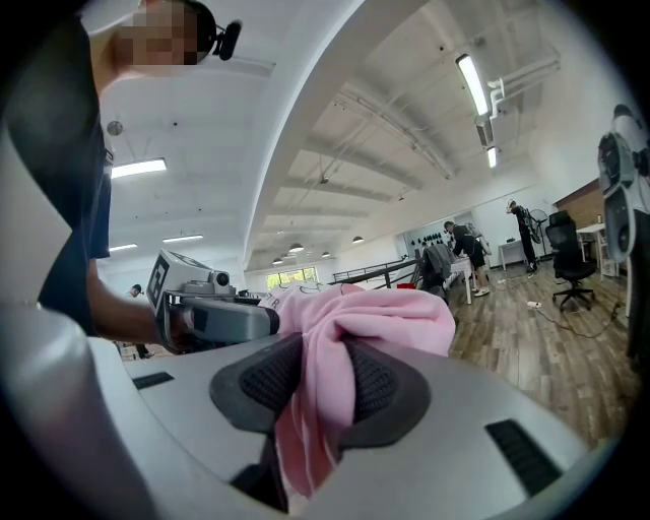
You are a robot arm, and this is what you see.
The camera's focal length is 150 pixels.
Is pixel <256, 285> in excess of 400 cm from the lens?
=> yes
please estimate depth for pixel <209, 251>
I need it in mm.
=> approximately 4537 mm
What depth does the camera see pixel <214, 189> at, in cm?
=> approximately 313.3 cm
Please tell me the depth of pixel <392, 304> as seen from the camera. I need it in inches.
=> approximately 4.0 in
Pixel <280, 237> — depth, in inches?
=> approximately 234.3 in
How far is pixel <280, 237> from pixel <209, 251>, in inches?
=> approximately 105.2 in
